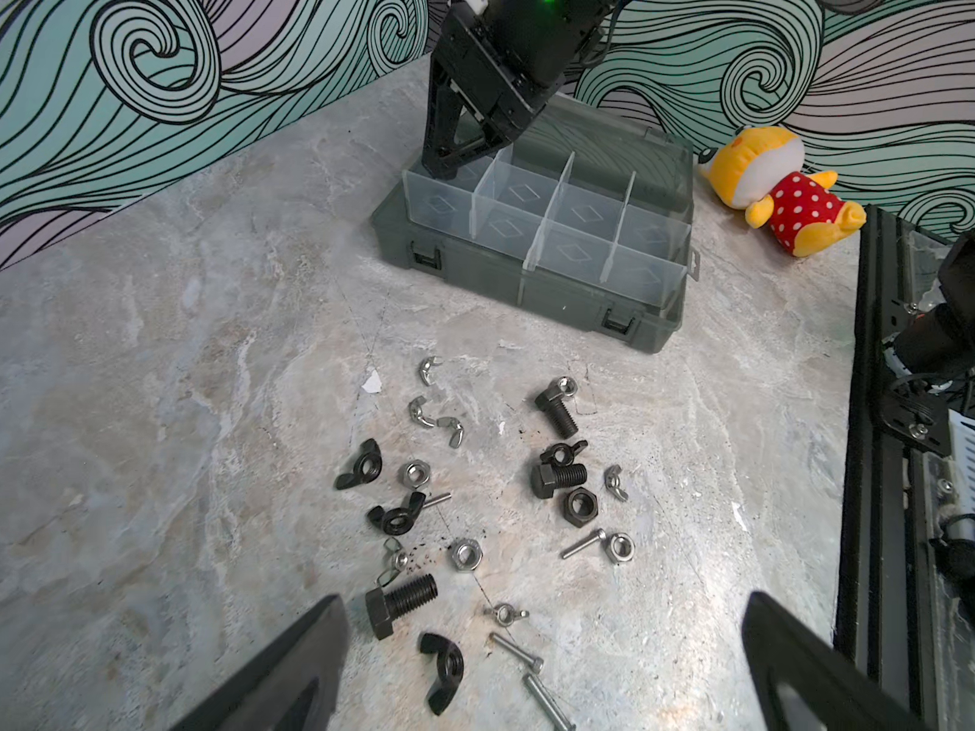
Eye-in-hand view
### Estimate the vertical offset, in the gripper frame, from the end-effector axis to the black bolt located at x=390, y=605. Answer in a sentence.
It's 14.4 cm down.

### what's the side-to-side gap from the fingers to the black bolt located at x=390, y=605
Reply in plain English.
For the black bolt located at x=390, y=605: 9.6 cm to the left.

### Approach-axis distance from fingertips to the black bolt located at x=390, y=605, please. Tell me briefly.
Estimated 10.2 cm.

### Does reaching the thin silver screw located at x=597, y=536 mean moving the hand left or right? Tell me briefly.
Right, I think.

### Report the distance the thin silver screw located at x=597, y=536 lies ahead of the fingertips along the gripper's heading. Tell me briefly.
About 15.7 cm along the axis.

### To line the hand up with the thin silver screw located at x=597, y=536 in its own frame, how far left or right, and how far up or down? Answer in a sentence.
In the gripper frame, pointing the fingers straight at the thin silver screw located at x=597, y=536 calls for a shift of 3.7 cm to the right and 15.0 cm down.

